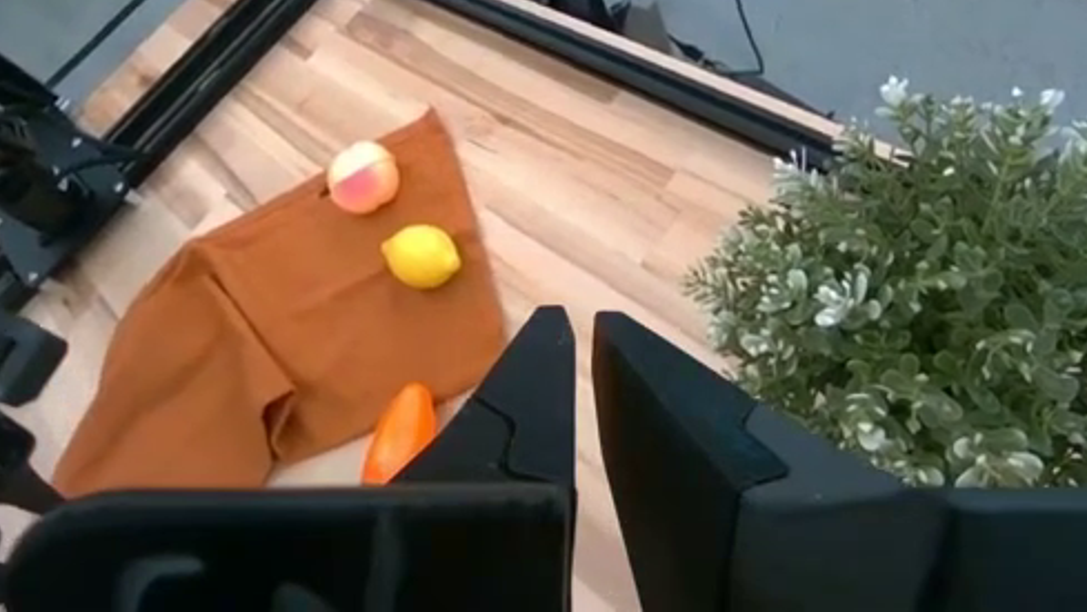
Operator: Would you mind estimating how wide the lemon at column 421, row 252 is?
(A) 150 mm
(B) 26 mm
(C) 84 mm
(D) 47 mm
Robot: D
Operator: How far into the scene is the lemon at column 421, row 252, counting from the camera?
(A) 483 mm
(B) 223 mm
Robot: A
